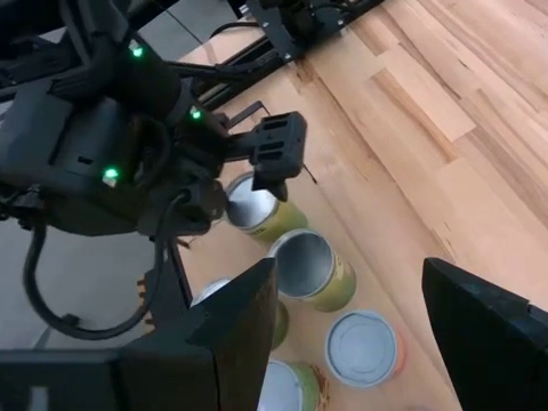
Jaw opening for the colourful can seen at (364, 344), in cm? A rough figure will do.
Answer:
7 cm
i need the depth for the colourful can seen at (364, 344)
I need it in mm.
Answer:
326 mm
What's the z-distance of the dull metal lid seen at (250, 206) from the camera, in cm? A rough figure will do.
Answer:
40 cm
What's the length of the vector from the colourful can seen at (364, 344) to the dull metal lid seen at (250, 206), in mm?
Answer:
183 mm
